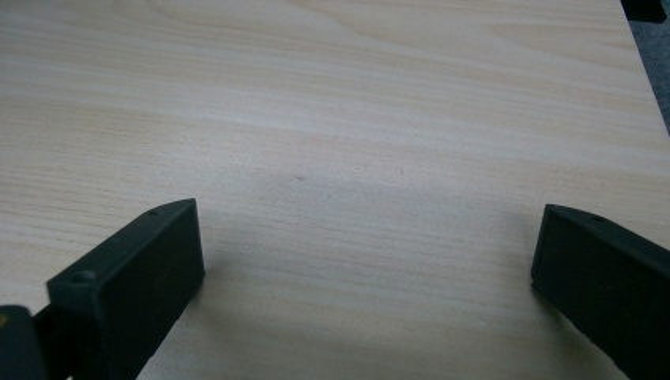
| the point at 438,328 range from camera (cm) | 6.3 |
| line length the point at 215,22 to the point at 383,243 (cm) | 8.3 |
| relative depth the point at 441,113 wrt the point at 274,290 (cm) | 2.1 |
